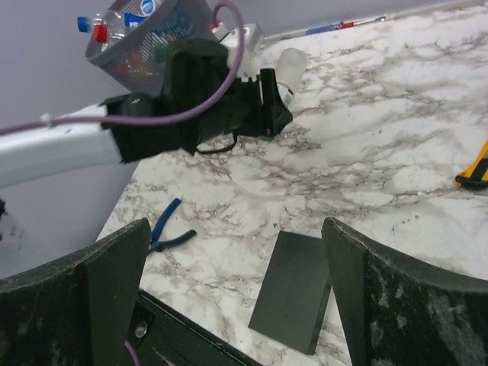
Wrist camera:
[INFO] sensor-to-bottle at [287, 78] distance: 48.4 cm
[INFO] L/R offset from the gripper to the bottle at [287, 78]: 7.4 cm to the right
